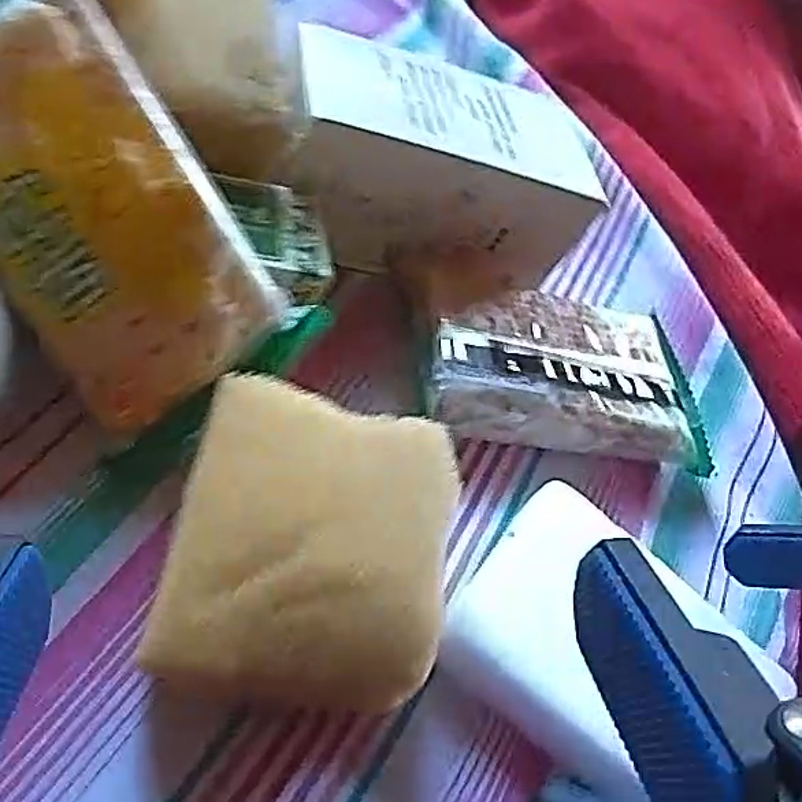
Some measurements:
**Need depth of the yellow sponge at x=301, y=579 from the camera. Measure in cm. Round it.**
approximately 15 cm

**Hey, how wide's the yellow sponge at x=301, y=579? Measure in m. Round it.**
approximately 0.05 m

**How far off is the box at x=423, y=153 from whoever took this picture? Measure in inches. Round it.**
approximately 9 in

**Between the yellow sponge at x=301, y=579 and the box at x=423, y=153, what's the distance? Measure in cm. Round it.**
approximately 12 cm

